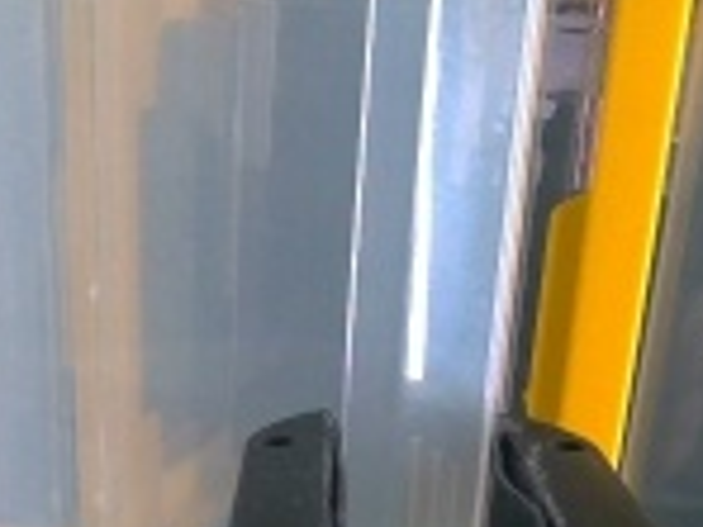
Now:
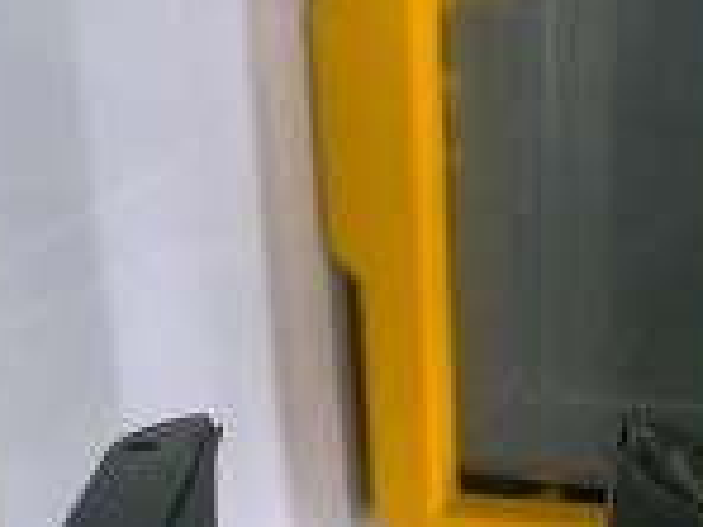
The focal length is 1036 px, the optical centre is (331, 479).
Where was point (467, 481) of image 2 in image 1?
out of view
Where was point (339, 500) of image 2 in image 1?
out of view
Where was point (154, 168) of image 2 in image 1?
out of view
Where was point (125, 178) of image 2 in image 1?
out of view
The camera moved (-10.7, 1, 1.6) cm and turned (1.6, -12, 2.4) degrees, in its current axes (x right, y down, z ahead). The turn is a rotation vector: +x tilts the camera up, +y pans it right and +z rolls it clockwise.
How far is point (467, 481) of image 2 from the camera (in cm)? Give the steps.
Match in image 1: out of view, so can't triangulate
Depth ≈ 24.5 cm
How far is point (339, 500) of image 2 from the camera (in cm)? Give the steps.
Match in image 1: out of view, so can't triangulate
Depth ≈ 24.8 cm
